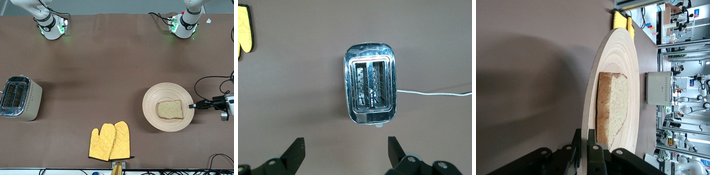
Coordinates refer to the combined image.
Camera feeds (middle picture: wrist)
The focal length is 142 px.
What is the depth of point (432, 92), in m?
0.608
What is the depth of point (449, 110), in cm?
61.8
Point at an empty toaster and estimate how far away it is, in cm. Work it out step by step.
Pixel: (371, 87)
Endpoints: (367, 43), (373, 124)
Span in pixels = √((373 − 367)² + (124 − 43)²) = 81 px
Physical span ≈ 24.6 cm
Distance from the camera = focal length × physical span / span in pixels = 142 × 24.6 / 81 = 43.1 cm
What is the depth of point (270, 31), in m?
0.575
